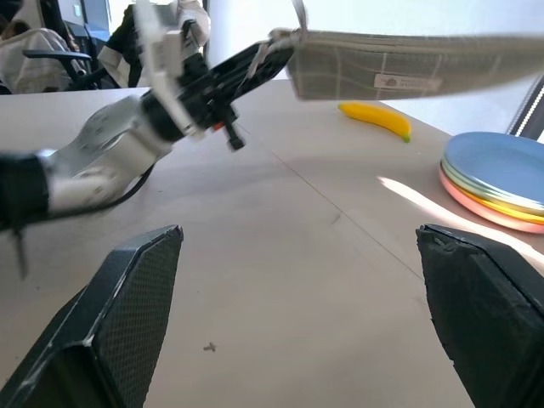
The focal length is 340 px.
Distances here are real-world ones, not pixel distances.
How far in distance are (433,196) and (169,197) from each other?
34.7cm

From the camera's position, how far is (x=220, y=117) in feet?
1.002

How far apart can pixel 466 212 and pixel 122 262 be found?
464mm

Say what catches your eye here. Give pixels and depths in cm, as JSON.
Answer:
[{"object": "pouch", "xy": [407, 63], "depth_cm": 29.3}]

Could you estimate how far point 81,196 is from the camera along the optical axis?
0.269 m

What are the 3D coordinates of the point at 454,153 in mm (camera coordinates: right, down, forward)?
(263, -72, 468)

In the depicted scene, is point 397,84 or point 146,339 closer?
point 146,339

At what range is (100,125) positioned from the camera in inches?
10.96

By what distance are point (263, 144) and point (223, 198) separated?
0.548 feet

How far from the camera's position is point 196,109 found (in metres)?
0.285

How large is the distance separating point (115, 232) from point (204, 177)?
0.143 meters

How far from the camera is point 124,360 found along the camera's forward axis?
6.3cm

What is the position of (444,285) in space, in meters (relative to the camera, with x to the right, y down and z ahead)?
(0.044, 0.020, 0.083)

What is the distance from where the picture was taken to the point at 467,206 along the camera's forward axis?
43.2 cm

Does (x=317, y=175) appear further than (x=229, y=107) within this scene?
Yes

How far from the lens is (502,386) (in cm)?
6.3

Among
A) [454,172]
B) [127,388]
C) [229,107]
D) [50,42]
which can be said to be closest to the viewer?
[127,388]

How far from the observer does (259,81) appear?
297mm
